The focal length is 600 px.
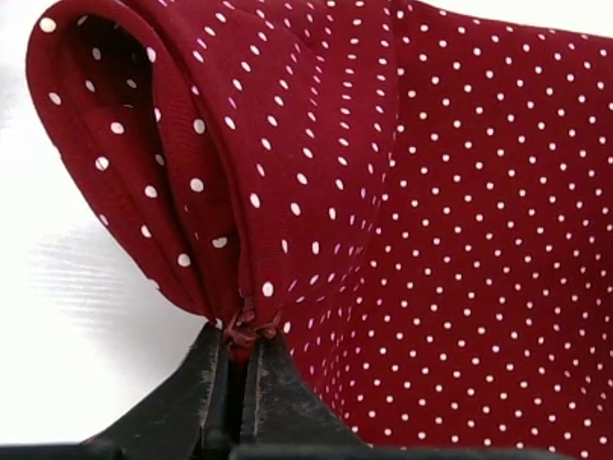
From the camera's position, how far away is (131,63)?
147mm

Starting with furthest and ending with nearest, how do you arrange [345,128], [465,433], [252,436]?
[465,433] > [345,128] > [252,436]

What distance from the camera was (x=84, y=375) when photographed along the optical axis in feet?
0.919

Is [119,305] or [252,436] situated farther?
[119,305]

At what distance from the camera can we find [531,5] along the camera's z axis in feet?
1.082

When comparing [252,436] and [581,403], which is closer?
[252,436]

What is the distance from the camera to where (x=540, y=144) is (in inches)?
12.43

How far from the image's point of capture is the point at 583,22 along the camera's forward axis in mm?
337

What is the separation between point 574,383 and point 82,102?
300 millimetres

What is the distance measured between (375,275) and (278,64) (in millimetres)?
141

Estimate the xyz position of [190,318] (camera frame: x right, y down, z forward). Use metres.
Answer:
(-0.058, 0.044, 0.292)

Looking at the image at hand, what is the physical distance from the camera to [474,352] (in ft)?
1.028

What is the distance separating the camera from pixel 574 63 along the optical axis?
1.040 ft

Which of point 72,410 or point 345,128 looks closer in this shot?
point 345,128

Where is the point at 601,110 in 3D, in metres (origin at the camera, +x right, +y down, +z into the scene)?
(0.154, -0.062, 0.323)

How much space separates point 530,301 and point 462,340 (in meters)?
0.044

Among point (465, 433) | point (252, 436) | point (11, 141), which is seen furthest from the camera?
point (465, 433)

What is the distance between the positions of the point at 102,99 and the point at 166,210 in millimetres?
31

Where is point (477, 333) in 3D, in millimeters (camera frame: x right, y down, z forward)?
(89, 54, 314)

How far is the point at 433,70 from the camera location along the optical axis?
0.973 ft

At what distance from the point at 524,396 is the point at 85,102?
275 mm

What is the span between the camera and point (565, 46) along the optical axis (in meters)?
0.316

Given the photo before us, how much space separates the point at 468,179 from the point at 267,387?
23.5 cm
